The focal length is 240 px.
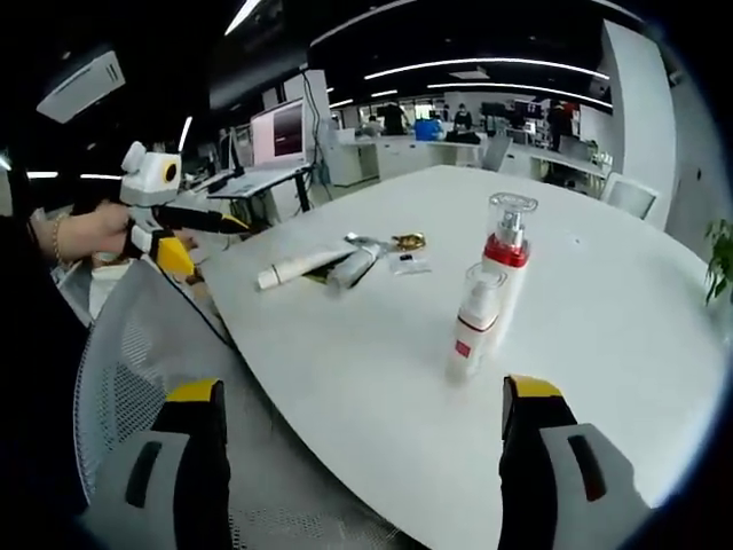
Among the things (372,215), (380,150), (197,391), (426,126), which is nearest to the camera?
(197,391)

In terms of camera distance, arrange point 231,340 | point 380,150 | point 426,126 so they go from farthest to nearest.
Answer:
1. point 380,150
2. point 426,126
3. point 231,340

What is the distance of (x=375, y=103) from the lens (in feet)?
14.960

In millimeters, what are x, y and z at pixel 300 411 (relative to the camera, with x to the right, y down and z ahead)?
(-63, 137, 212)

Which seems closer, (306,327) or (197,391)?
(197,391)

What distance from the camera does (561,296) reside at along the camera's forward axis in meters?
0.275

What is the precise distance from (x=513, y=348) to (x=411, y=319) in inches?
5.28

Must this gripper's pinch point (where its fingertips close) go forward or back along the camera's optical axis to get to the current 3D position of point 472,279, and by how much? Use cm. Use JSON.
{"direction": "forward", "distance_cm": 3.4}

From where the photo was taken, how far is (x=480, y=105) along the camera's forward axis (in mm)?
3891

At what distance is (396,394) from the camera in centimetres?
21.8

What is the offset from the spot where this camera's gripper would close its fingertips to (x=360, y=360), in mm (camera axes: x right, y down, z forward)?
(-14, 38, 132)

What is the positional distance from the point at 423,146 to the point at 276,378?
279.8 centimetres

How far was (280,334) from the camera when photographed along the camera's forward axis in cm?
30.9

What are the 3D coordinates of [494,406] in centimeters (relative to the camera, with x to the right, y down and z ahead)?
(12.5, 12.4, 18.3)

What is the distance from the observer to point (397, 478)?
146 mm

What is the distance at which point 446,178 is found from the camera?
87.9cm

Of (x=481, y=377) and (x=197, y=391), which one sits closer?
(x=197, y=391)

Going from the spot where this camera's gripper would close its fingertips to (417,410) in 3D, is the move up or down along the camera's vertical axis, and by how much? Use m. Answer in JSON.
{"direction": "down", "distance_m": 0.071}

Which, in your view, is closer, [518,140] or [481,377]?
[481,377]

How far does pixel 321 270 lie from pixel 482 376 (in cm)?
30.9

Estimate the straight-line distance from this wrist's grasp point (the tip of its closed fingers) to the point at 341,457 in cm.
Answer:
11.5

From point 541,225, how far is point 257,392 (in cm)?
65.8

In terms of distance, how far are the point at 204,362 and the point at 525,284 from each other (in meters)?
0.468

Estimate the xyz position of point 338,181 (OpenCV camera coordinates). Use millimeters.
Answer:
(-413, -1593, 3849)

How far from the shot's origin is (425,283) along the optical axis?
1.161 feet

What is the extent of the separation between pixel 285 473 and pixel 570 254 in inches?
22.52

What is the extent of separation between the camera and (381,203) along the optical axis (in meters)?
0.692
